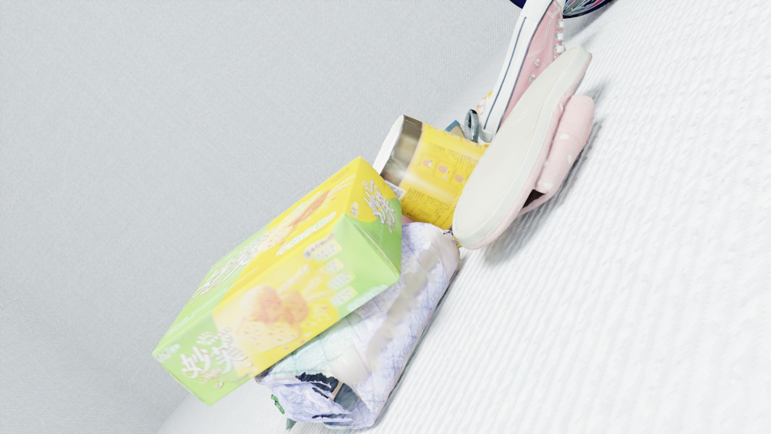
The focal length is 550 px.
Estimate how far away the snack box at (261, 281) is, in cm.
49.5
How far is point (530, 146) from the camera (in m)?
0.477
